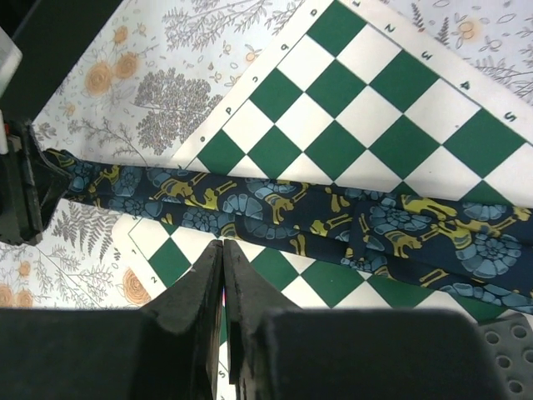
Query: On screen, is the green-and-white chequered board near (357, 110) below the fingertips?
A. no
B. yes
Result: A. no
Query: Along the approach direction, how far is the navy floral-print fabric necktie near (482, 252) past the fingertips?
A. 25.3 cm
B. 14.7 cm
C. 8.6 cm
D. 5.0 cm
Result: D. 5.0 cm
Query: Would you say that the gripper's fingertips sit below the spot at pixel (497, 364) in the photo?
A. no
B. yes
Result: A. no
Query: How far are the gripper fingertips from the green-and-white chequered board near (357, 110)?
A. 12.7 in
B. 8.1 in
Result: B. 8.1 in
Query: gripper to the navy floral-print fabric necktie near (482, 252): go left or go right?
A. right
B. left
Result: A. right
